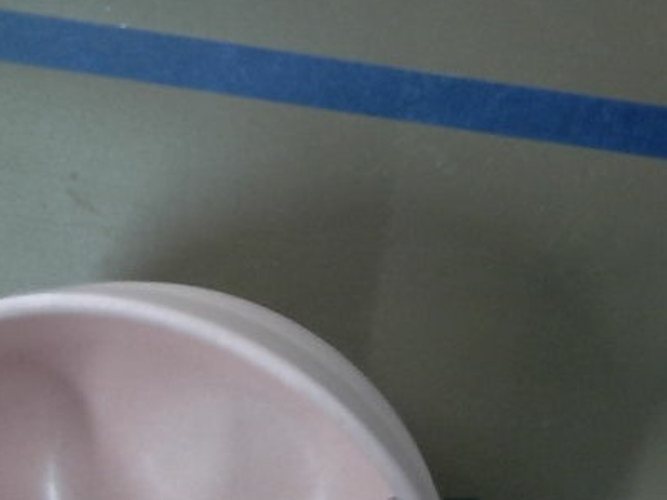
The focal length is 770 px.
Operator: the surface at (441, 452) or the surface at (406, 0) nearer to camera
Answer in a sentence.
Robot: Comparing the surface at (441, 452) and the surface at (406, 0), the smaller distance from the camera belongs to the surface at (406, 0).
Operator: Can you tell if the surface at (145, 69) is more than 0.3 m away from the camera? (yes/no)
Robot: no
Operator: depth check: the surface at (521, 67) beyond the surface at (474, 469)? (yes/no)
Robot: no
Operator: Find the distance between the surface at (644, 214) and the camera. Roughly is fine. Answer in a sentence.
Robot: The depth of the surface at (644, 214) is 0.15 m.
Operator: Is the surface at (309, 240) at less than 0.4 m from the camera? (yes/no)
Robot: yes
